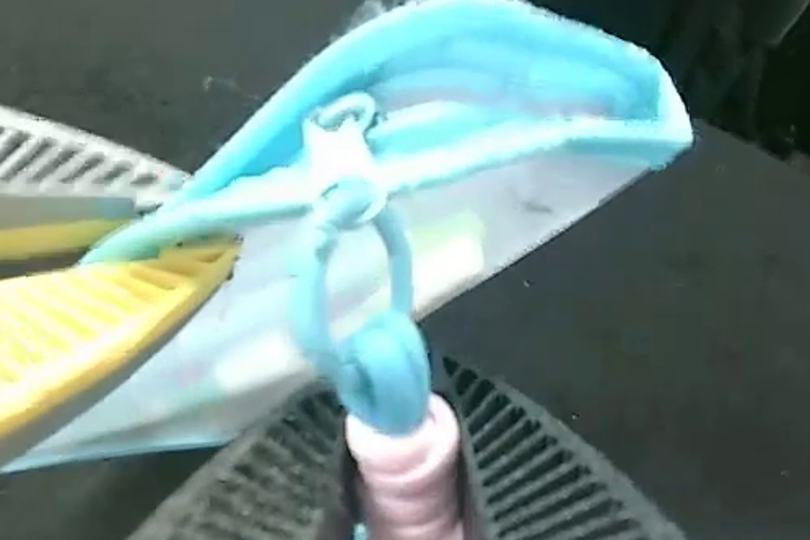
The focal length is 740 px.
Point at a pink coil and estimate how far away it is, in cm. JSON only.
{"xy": [409, 472], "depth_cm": 10.8}
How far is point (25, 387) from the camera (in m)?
0.11
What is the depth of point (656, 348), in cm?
33.2
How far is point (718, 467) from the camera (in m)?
0.30
